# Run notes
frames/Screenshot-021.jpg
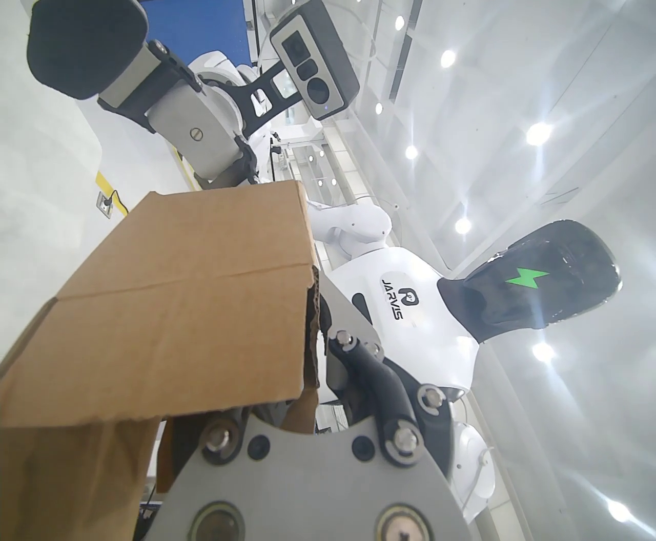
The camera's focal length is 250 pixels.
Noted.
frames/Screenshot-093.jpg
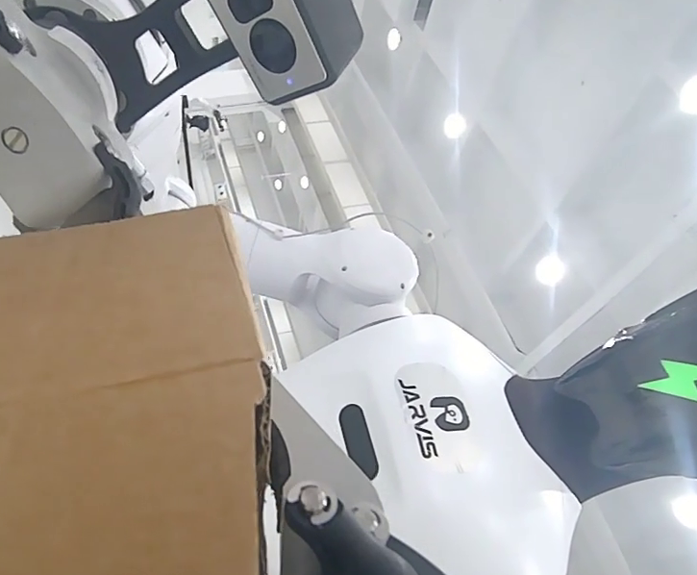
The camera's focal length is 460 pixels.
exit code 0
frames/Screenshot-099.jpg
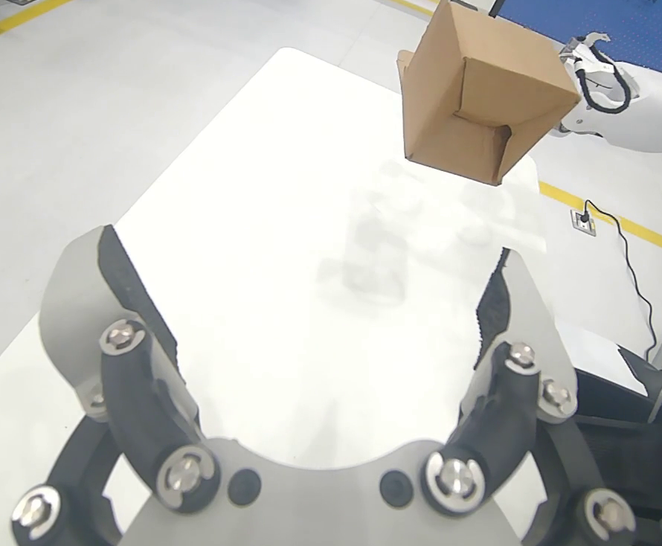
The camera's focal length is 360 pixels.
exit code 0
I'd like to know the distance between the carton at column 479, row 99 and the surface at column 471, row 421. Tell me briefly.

approx 0.7 feet

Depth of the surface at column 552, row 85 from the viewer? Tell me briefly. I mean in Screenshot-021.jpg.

Somewhere near 9.0 feet.

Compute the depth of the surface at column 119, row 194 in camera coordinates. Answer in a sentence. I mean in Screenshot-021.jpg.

It's roughly 5.1 feet from the lens.

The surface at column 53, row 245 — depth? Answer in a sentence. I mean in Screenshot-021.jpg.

The depth is 1.1 feet.

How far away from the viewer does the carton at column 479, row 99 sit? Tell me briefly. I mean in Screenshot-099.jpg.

0.7 feet from the camera.

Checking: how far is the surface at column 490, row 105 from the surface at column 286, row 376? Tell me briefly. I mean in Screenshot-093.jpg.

About 17.1 feet, straight-line.

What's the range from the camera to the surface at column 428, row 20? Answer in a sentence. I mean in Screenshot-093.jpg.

It's roughly 18.3 feet from the lens.

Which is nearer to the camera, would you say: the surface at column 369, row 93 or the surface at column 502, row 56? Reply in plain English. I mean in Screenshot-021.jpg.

The surface at column 502, row 56, by the look of it.

